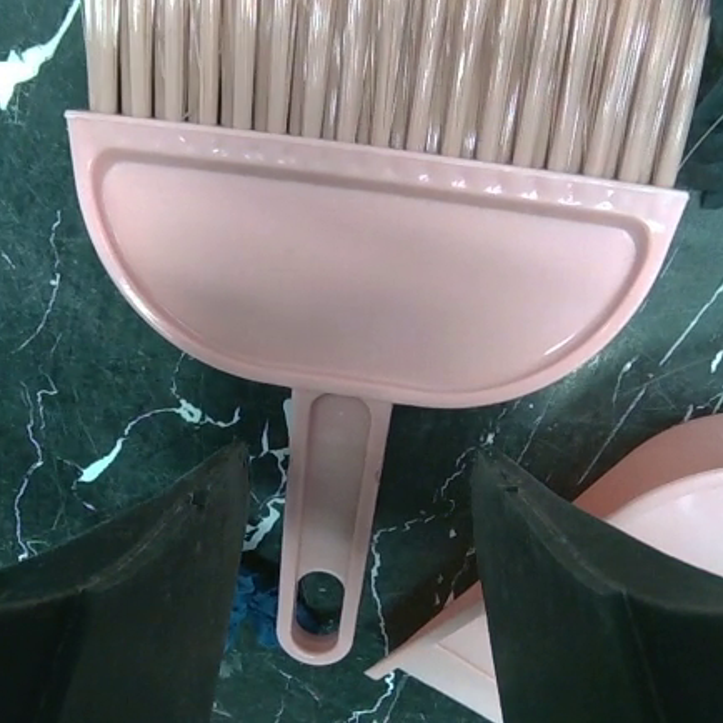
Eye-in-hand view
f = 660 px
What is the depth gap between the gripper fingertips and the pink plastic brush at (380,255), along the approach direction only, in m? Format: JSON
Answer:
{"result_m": 0.025}
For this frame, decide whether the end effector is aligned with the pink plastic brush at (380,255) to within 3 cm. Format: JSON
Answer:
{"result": false}
